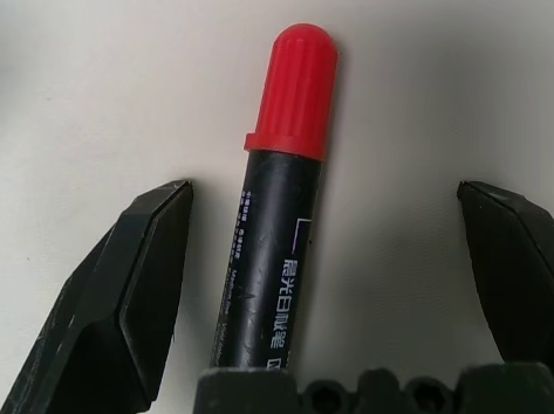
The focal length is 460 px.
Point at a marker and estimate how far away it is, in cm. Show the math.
Location: (286, 147)
Endpoints: (242, 192), (312, 203)
Size in pixels = sqrt((312 - 242)^2 + (203 - 192)^2) = 71 px
Physical size: about 1.7 cm
Distance = focal length * physical size / size in pixels = 460 * 1.7 / 71 = 11.0 cm
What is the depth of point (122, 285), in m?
0.081
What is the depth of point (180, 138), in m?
0.124
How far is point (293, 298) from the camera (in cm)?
11.1
